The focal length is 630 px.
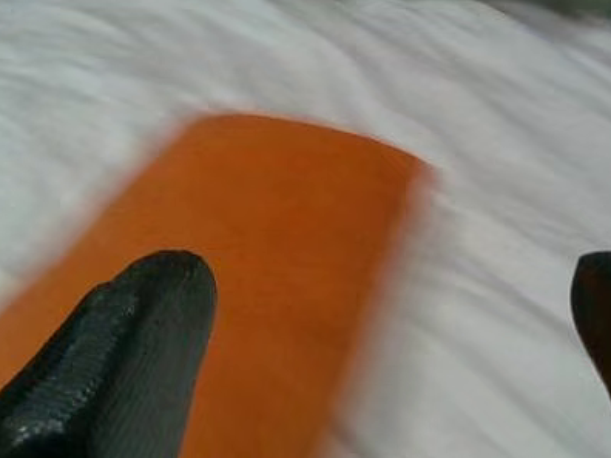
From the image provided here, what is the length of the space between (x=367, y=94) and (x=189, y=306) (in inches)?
25.51

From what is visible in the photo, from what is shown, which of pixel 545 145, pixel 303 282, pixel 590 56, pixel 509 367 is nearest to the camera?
pixel 303 282

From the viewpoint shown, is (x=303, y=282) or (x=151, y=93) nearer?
(x=303, y=282)

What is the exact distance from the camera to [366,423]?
384 mm

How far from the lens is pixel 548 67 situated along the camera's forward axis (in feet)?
2.479

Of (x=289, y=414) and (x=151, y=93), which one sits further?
(x=151, y=93)

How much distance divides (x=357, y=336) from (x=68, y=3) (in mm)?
759

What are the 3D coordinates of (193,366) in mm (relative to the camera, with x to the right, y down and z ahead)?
(-16, 20, 94)

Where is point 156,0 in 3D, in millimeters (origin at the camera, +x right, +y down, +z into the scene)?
(-209, -322, 900)

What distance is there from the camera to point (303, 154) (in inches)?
17.72

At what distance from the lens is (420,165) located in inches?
19.82

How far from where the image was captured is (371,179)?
44.2cm

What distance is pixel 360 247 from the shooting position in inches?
15.37

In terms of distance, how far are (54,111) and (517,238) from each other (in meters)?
0.486

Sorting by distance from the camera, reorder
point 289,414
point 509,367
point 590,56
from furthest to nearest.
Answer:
point 590,56 → point 509,367 → point 289,414

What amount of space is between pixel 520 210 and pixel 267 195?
0.857 feet

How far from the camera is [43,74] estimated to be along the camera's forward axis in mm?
740

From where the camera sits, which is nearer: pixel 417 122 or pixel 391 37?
pixel 417 122

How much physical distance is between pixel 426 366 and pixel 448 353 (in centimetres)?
1.9

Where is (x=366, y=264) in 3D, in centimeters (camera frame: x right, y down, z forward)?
(3.8, 2.2, 38.8)

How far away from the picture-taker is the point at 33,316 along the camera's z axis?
12.92 inches

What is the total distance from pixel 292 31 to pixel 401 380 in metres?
0.566

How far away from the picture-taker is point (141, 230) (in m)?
0.376
